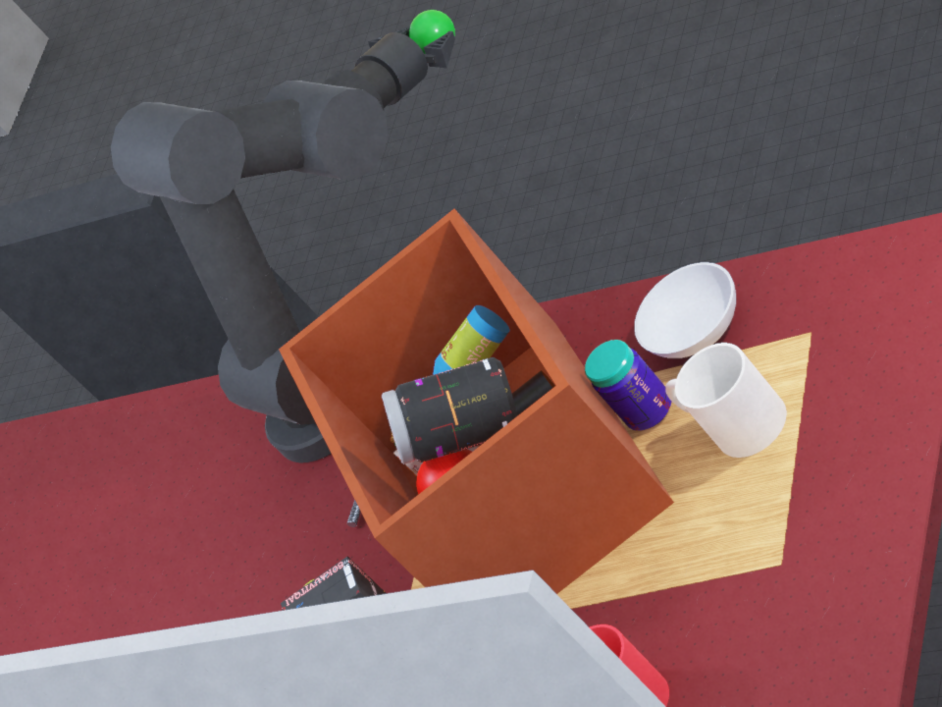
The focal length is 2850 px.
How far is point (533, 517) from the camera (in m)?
3.041
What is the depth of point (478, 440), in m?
3.047
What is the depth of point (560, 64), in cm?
499.2
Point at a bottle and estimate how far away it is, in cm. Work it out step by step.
Pixel: (473, 340)
Edge pixels: (454, 336), (484, 359)
Size in pixels = sqrt((484 - 454)**2 + (359 - 336)**2) = 38 px
True size ~ 4.3 cm
Distance = focal length * true size / size in pixels = 2850 * 4.3 / 38 = 322.5 cm
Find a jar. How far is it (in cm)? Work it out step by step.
Pixel: (627, 385)
Edge pixels: (596, 348), (659, 421)
Size in pixels = sqrt((659 - 596)**2 + (421 - 348)**2) = 96 px
True size ~ 10.9 cm
Distance = focal length * true size / size in pixels = 2850 * 10.9 / 96 = 323.6 cm
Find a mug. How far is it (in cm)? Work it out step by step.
Pixel: (729, 400)
Edge pixels: (689, 359), (773, 441)
Size in pixels = sqrt((773 - 689)**2 + (441 - 359)**2) = 117 px
True size ~ 12.6 cm
Distance = focal length * true size / size in pixels = 2850 * 12.6 / 117 = 306.9 cm
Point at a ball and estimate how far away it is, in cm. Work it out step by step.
Pixel: (430, 27)
Edge pixels: (413, 38), (448, 17)
Size in pixels = sqrt((448 - 413)**2 + (38 - 17)**2) = 41 px
True size ~ 5.1 cm
Distance = focal length * true size / size in pixels = 2850 * 5.1 / 41 = 354.5 cm
